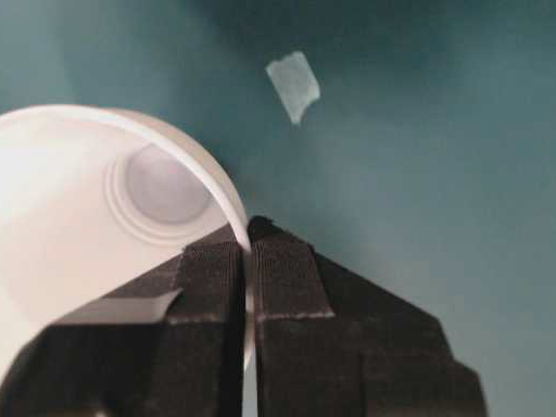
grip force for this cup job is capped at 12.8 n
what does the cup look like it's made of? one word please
plastic
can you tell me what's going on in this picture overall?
a dark gripper is at the rim of a whitish cup, with its fingers on either side of the edge. behind it is a blue-green surface with a small pale scrap on it. the view is close up and a bit blurry.
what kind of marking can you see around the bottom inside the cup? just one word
rings
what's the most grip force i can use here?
12.8 n
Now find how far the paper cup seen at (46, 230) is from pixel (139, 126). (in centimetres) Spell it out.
Six centimetres.
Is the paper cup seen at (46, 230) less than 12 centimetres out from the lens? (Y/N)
N.
